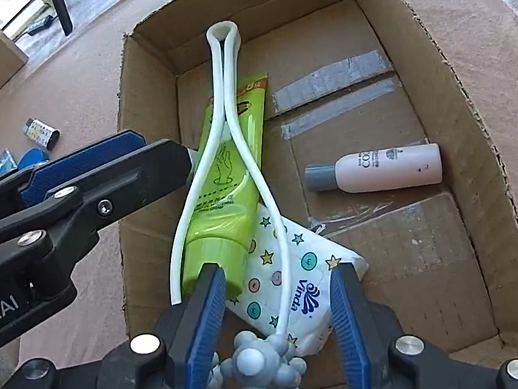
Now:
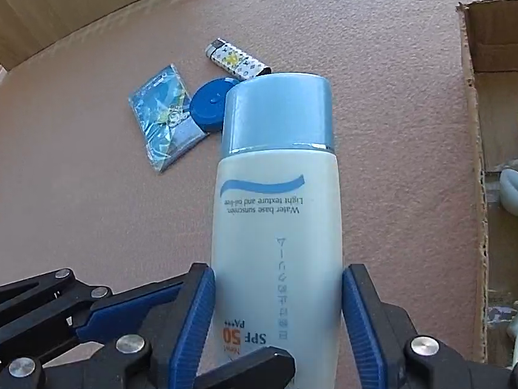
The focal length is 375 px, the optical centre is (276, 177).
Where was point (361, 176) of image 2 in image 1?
hidden
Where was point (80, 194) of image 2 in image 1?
out of view
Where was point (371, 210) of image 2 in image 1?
hidden
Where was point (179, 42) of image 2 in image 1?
[12, 128]
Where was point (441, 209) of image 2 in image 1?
hidden
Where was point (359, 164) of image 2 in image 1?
hidden
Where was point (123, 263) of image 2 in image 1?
hidden
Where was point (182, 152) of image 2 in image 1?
hidden
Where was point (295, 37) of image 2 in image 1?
[74, 98]
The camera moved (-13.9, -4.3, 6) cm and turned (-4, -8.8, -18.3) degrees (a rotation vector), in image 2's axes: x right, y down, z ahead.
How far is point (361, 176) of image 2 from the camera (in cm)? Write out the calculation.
Same point in image 1: hidden, so can't triangulate
Depth ~ 23.9 cm
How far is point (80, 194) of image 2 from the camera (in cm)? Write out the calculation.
Same point in image 1: out of view, so can't triangulate
Depth ~ 35.1 cm
